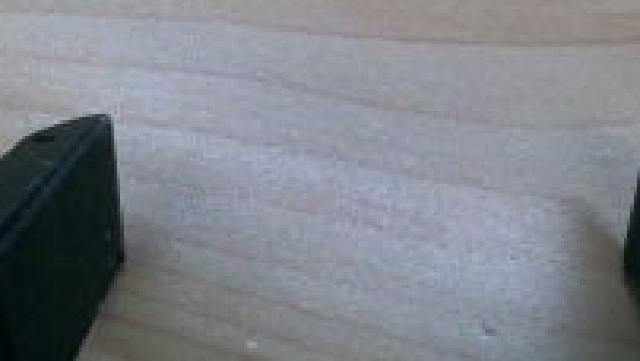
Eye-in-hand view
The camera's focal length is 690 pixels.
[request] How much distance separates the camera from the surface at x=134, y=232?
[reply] Approximately 0.106 metres.
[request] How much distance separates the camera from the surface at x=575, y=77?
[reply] Approximately 0.116 metres.
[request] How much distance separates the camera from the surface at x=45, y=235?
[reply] Approximately 0.070 metres.
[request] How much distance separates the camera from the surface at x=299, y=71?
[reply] Approximately 0.117 metres.
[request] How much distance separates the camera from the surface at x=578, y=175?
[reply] Approximately 0.109 metres.
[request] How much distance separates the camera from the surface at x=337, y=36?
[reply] Approximately 0.119 metres.
